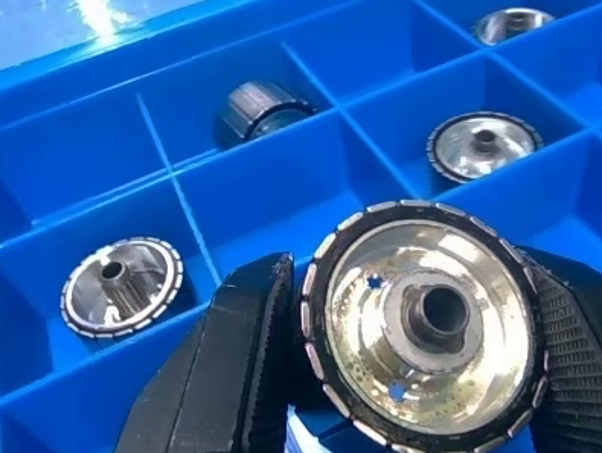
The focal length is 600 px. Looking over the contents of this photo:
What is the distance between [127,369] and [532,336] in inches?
3.69

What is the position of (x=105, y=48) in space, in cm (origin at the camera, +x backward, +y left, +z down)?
(-18.1, 5.9, -5.4)

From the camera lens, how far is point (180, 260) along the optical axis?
0.536ft

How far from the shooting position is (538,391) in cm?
7.8

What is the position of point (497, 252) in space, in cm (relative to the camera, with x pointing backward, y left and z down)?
(-8.7, -2.9, 0.4)

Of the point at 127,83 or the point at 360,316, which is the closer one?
the point at 360,316

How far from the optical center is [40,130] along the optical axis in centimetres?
18.6

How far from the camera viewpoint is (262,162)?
0.576 feet

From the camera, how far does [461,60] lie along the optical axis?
184 mm

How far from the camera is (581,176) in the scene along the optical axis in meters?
0.167

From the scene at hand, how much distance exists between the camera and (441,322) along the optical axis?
0.081 m

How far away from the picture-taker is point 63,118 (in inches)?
7.35

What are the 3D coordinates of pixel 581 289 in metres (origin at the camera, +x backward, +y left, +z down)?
(-0.077, -0.036, 0.008)

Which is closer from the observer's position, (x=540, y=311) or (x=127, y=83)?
(x=540, y=311)

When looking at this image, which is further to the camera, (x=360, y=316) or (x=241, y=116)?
(x=241, y=116)

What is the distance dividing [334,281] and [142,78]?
0.130 meters

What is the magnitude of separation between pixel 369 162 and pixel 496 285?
92 millimetres

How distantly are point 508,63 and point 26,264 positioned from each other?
152mm

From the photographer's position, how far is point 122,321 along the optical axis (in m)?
0.155

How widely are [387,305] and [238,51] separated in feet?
0.449

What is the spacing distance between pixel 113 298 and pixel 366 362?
0.097 metres
